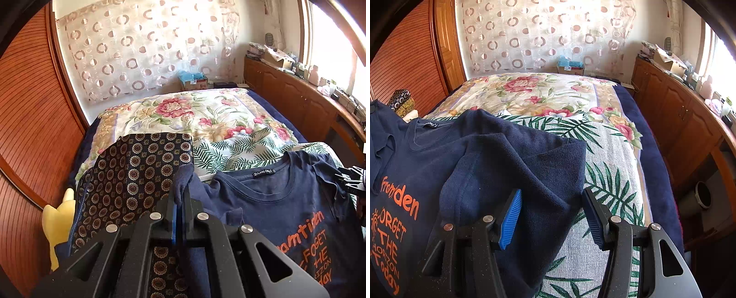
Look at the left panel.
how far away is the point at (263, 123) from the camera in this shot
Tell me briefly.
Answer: 79.7 centimeters.
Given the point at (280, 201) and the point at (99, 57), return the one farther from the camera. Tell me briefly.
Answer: Farther: the point at (99, 57)
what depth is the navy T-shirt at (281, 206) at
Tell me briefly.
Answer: The depth is 20.1 centimeters.
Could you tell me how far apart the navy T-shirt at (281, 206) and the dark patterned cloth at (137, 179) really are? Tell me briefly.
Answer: 25.7 centimeters or so.
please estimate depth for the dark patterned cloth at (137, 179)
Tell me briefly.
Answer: I'd say 17.9 centimeters.
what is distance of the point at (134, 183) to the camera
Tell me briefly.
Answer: Maybe 17.5 centimeters.
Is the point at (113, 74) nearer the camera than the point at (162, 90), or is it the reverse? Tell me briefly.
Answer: Going with the point at (113, 74).
